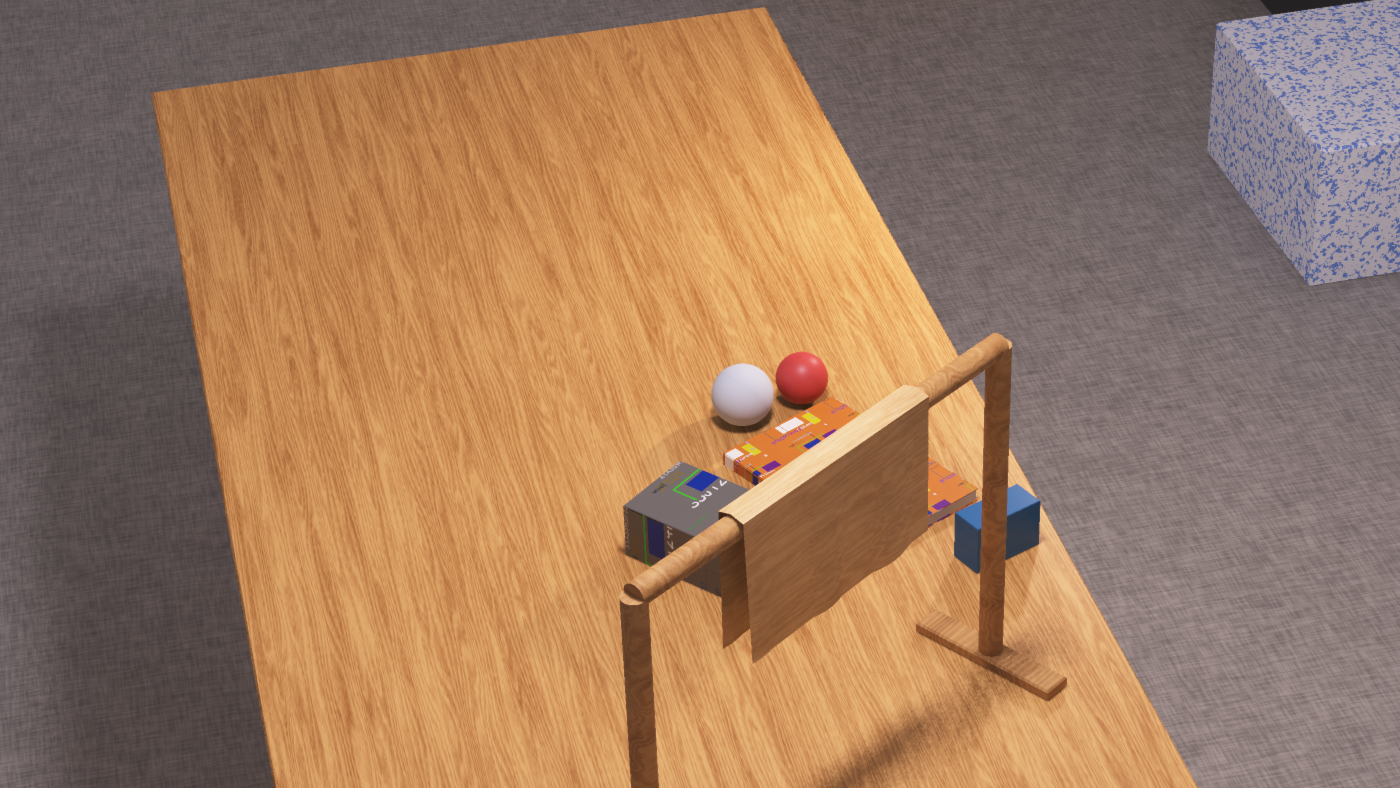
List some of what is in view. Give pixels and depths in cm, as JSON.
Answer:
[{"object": "block", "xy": [1016, 532], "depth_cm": 301.4}]

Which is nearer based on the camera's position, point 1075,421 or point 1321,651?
point 1321,651

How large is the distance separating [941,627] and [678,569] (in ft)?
1.83

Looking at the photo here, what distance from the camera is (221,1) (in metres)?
5.68

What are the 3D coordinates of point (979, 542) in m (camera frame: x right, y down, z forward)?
(0.276, 0.147, 2.987)

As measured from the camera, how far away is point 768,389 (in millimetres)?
3203

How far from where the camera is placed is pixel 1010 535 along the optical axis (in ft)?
9.88

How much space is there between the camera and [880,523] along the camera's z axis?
2.62 metres

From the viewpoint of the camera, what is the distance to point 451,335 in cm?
339.6

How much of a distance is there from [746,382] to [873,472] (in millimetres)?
615

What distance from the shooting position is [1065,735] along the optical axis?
280.5cm

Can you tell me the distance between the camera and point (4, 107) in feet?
17.63

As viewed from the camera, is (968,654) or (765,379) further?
(765,379)

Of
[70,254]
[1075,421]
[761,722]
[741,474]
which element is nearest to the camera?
[761,722]

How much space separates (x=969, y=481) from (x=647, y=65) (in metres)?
0.99

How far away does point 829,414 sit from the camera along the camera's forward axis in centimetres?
321.8

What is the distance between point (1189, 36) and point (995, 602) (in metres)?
2.80

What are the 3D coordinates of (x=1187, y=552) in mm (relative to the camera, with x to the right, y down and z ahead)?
(679, 221, 4205)
